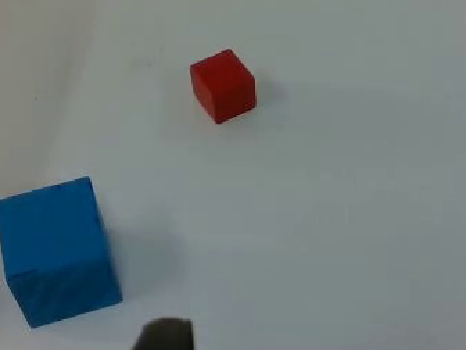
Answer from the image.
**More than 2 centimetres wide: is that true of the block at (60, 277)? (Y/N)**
Y

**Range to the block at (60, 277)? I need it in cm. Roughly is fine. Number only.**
41

